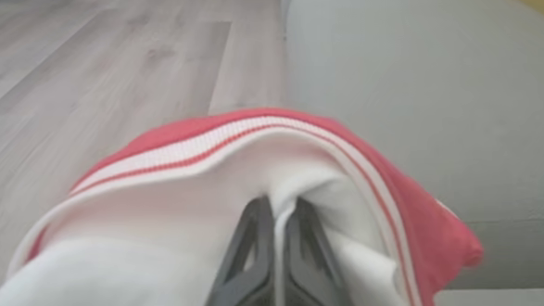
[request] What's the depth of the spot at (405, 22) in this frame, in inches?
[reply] Its depth is about 35.3 in.
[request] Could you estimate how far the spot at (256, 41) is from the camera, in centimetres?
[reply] About 194.3 cm.
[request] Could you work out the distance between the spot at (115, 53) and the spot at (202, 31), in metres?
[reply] ~0.408 m
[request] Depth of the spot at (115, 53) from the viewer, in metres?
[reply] 1.876 m, roughly.
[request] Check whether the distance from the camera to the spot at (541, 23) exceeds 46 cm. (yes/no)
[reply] yes
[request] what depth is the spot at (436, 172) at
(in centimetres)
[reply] It's roughly 49.3 cm from the lens.
